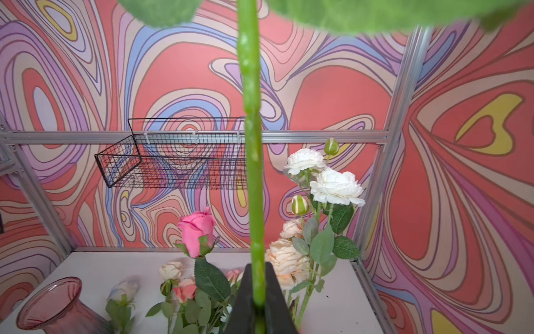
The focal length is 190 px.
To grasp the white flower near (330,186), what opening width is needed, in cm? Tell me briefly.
Approximately 4 centimetres.
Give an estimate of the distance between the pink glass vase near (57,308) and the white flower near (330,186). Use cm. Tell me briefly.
About 63 centimetres, straight-line.
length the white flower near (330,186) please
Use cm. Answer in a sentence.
It measures roughly 7 centimetres.
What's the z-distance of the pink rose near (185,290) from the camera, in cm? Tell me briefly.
Approximately 58 centimetres.
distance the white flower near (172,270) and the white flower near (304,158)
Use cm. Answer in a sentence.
It's about 55 centimetres.
